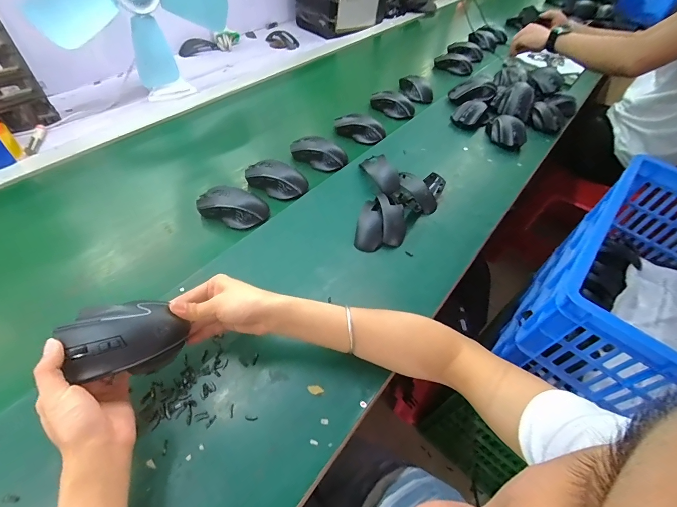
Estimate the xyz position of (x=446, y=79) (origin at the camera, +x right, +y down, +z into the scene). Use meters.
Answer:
(0.362, -0.582, 1.107)

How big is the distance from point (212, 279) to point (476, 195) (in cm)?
52.3

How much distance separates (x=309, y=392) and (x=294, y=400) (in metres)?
0.020

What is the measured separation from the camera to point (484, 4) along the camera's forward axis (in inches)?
80.82

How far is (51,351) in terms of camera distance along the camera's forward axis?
29.8 centimetres

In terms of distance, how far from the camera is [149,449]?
1.120 feet

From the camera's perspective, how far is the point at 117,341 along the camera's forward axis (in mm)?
312

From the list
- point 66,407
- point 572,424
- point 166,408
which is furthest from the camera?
point 166,408

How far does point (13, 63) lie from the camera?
0.594 m

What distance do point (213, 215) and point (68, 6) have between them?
1.575 feet

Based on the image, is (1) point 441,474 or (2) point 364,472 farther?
(1) point 441,474

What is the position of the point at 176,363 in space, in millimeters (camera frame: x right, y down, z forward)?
(-195, 133, 399)

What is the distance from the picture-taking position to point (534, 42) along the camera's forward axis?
1020 millimetres

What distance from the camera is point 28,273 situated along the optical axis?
71.1 centimetres

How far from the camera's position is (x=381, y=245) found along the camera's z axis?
535 millimetres

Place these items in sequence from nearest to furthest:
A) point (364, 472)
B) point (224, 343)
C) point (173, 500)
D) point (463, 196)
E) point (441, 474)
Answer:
1. point (173, 500)
2. point (224, 343)
3. point (364, 472)
4. point (463, 196)
5. point (441, 474)

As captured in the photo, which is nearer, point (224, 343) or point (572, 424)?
point (572, 424)

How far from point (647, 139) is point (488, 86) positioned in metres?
0.505

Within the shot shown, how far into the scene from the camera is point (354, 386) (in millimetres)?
394

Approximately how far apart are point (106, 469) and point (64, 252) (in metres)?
0.679

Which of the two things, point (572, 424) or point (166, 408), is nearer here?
point (572, 424)

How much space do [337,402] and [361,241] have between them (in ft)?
0.802

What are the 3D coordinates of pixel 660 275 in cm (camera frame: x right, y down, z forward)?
(62.9, 4.4, 64.7)
